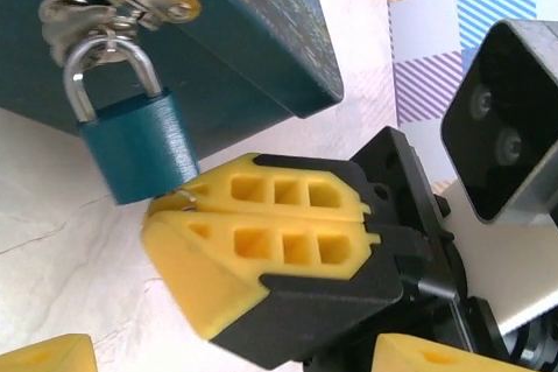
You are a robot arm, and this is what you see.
The gripper's maximum opening is 1 cm. Is the padlock too wide to go between the fingers?

yep

Which side of the image should the silver shackle move toward to become horizontally centred?

right

Considering the location of the padlock at x=138, y=142, what displacement along the camera's left/right, up/down and forward/back would the silver shackle at x=76, y=91 need to reach it? (Unit: centimetres)

1.4 cm right / 1.2 cm down / 0.4 cm forward

